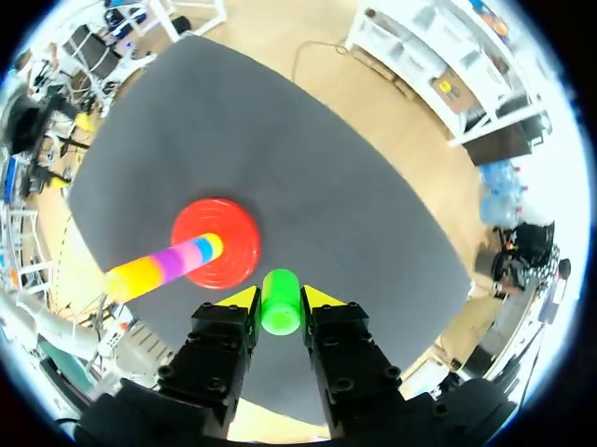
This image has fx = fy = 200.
Prompt: does the camera sit more than 20 centimeters from the point at (324,247)
Return a boolean.
Response: true

Prompt: From this vantage point, how far off is the point at (421,250)?
Response: roughly 36.6 centimeters

Prompt: Give me the range from the camera to the point at (346,209).
Response: roughly 36.0 centimeters

